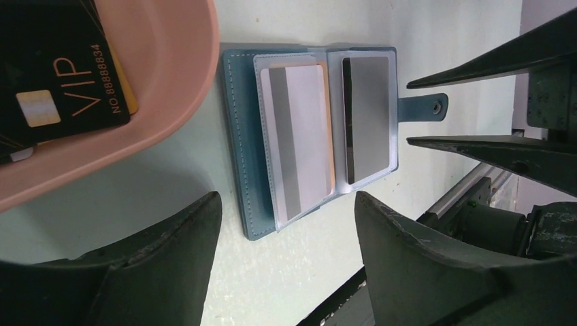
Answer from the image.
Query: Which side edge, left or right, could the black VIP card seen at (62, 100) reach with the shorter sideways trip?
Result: Left.
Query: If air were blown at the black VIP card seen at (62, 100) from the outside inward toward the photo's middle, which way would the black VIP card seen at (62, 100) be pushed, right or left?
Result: Right.
